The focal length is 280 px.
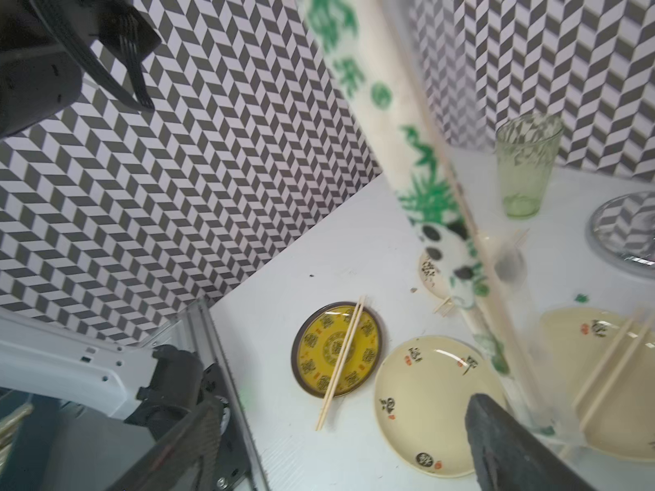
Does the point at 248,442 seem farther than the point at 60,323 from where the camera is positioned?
No

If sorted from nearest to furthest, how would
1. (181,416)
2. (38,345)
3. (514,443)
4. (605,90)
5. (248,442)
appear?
(514,443)
(38,345)
(181,416)
(248,442)
(605,90)

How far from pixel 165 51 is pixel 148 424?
506 mm

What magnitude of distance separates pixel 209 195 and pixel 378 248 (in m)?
0.36

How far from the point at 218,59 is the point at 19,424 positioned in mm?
663

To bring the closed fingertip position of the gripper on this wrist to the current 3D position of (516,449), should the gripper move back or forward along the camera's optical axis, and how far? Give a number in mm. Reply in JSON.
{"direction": "back", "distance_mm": 28}

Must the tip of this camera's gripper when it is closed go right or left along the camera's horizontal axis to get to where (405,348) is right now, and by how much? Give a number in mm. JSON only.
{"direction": "right", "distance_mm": 110}

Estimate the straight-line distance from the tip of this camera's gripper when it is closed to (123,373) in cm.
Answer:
31.4

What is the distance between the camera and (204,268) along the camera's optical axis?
619 mm

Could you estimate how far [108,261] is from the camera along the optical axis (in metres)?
0.52

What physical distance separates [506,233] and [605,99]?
9.05 inches

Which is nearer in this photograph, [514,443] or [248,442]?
[514,443]

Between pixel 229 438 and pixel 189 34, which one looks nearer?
pixel 229 438

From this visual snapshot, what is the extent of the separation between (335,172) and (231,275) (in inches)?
13.99

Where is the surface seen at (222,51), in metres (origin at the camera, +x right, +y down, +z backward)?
(-0.183, -0.313, -0.486)

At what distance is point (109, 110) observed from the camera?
437mm

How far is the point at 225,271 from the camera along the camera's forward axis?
65.0cm

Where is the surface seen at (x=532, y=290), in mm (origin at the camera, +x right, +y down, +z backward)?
(294, 61, -396)

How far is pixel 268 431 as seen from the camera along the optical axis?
1.235ft

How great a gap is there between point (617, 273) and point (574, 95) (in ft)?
0.92

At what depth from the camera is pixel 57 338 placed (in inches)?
10.89

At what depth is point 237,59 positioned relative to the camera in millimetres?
502

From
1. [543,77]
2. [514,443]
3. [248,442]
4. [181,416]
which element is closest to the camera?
[514,443]

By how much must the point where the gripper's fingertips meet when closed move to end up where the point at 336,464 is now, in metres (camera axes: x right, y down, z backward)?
(0.011, 0.195, -0.231)

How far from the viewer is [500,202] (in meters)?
0.53

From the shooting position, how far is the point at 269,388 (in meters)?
0.42

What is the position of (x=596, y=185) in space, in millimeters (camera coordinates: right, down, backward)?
(468, -98, -485)
